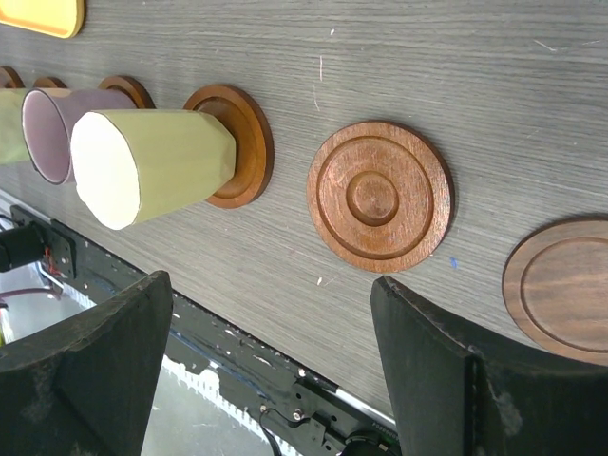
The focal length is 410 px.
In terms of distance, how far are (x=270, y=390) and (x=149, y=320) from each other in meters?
0.347

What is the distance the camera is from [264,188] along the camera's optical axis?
1.179 feet

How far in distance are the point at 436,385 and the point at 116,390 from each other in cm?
7.4

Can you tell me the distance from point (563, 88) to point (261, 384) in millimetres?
372

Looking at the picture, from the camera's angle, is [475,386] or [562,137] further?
[562,137]

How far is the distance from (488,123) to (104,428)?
24.8 centimetres

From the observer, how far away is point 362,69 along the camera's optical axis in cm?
28.4

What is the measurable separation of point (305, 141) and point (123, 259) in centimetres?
34.0

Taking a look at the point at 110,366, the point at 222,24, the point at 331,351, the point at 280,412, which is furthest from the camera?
the point at 280,412

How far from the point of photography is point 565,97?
227mm

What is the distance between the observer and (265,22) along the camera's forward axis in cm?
31.4

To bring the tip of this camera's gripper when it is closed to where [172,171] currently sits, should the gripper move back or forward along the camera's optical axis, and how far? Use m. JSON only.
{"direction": "forward", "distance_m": 0.136}

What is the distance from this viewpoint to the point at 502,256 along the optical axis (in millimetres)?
267

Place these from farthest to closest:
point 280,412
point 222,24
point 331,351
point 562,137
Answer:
point 280,412, point 331,351, point 222,24, point 562,137

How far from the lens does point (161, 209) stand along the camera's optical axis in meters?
0.293

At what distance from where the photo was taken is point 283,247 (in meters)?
0.369

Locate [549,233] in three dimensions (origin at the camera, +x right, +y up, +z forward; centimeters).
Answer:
(14.0, -0.3, 24.3)

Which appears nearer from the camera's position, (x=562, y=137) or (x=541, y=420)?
(x=541, y=420)

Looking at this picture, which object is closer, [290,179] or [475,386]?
[475,386]

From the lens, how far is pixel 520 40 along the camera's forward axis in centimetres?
23.1

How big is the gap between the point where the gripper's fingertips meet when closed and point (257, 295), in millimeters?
264

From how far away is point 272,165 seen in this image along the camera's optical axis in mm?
348

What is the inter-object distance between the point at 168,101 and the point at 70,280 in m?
0.404

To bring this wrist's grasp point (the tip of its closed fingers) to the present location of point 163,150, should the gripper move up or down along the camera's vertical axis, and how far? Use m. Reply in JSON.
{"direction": "up", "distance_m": 0.073}

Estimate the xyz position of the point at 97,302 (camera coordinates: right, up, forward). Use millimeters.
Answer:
(-317, -114, 608)

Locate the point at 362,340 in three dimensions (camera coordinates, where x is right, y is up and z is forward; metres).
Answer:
(0.049, -0.095, 0.349)

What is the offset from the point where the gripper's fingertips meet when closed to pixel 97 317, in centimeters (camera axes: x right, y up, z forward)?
(-3.8, -0.2, -5.2)
